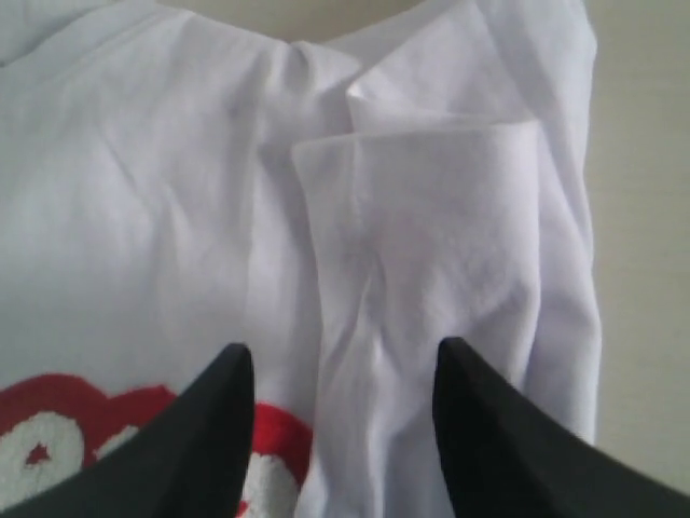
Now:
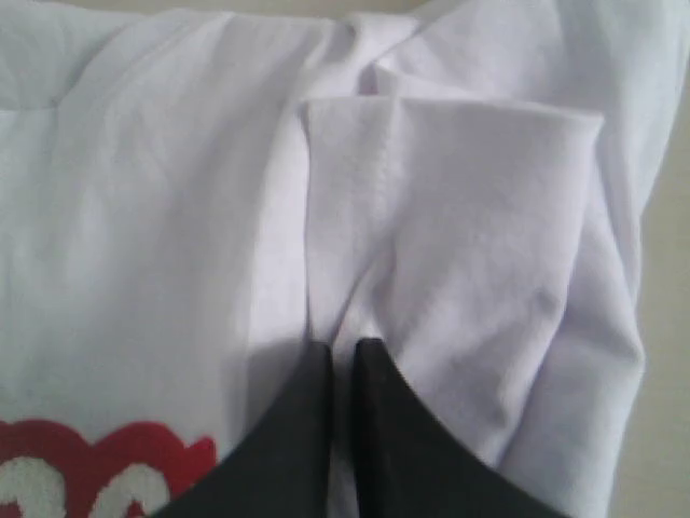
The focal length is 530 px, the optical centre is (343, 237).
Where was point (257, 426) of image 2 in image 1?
on the gripper
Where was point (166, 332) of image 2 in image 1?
[88, 293]
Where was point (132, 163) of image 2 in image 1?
[72, 131]
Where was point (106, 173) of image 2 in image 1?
[45, 137]
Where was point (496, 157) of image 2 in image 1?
[398, 167]
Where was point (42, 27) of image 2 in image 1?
out of view
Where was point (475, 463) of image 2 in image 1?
on the gripper
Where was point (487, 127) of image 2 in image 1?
[394, 142]
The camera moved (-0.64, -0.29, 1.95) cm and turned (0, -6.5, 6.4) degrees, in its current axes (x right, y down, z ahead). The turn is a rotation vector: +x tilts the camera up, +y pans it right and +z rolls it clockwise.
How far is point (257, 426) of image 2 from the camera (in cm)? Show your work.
Same point in image 1: it moves with the camera, so can't triangulate
Depth: about 8.1 cm
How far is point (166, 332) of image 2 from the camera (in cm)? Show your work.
Same point in image 1: (88, 293)
Lens distortion: small
Without the rotation = (88, 293) rotated by (0, 6.5, -6.4) degrees = (166, 314)
Parallax in y = 314 - 332 = -18 px
Pixels from centre = 314 - 237 = 77 px
Depth = (focal length * move down - pixels from centre * move ahead) / parallax = (530 * (-0.29) - 77 * 1.95) / (-18) = (-153.7 - 150.15) / (-18) = -303.85 / (-18) = 16.9 cm
